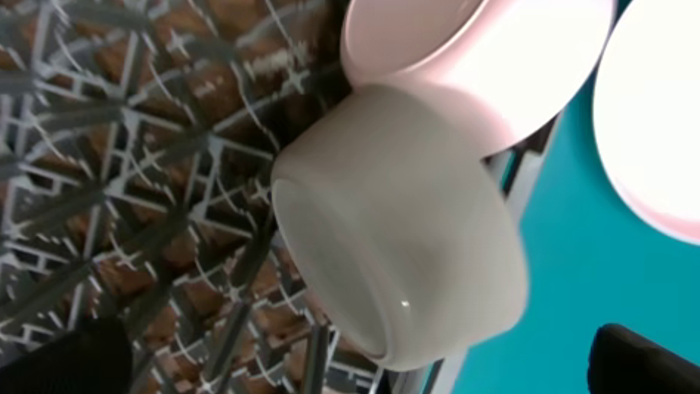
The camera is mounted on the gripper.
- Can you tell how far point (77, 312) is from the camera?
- Approx. 32cm
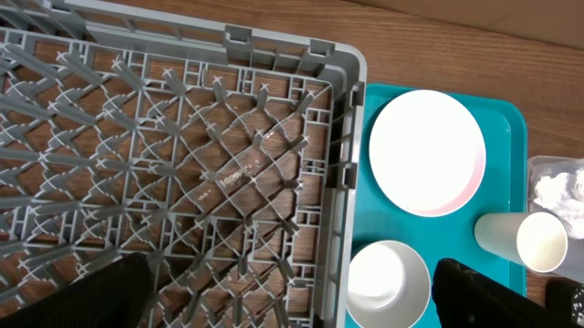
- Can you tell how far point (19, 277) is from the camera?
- Approx. 35cm
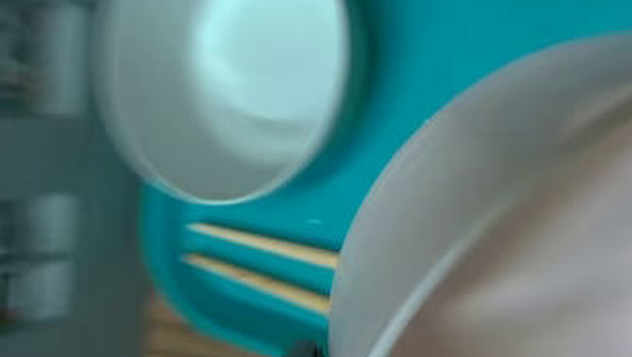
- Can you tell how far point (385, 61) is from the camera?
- Approx. 25cm
